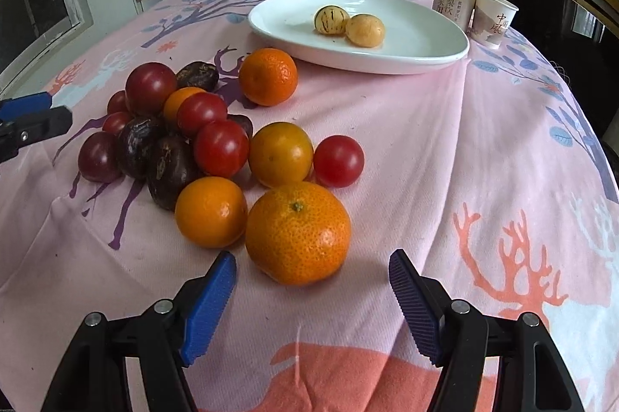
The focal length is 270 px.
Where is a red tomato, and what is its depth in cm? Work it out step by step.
Pixel: (339, 155)
Edge pixels: (338, 135), (338, 187)
Apparent size = 187 - 135 = 52 px
True size ~ 2.9 cm
Depth = focal length * true size / apparent size = 270 * 2.9 / 52 = 15.1 cm
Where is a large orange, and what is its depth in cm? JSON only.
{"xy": [298, 225], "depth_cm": 10.0}
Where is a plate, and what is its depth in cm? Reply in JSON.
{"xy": [420, 39], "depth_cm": 27.8}
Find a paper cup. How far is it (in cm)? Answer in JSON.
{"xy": [494, 14], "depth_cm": 25.3}
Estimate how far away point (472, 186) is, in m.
0.152
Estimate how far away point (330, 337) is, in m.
0.106
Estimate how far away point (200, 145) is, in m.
0.125
